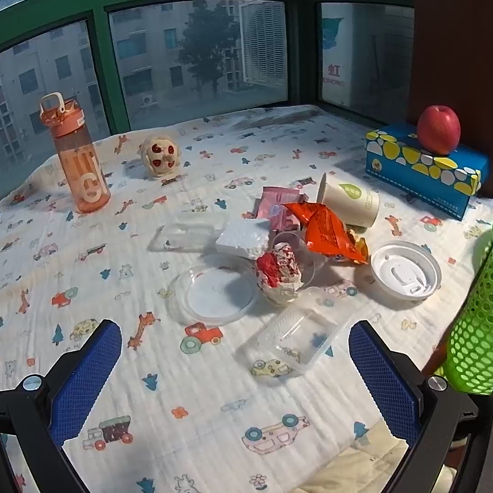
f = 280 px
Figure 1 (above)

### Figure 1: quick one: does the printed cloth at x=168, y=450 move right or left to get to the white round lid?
Right.

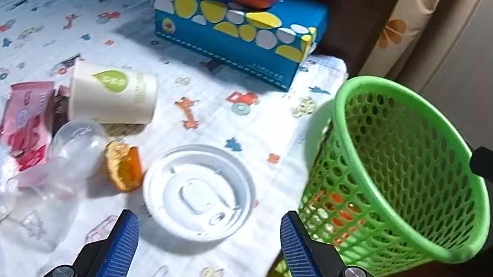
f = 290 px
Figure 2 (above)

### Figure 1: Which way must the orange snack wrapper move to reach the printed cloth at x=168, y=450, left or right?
Left.

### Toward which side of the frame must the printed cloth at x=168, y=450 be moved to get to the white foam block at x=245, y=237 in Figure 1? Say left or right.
Right.

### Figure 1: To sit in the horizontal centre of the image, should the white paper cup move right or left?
Left.

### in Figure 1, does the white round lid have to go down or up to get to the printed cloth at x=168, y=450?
Down.

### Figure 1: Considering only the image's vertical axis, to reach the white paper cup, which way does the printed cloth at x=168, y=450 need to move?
Up.

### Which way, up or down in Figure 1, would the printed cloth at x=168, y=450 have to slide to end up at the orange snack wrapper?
Up.

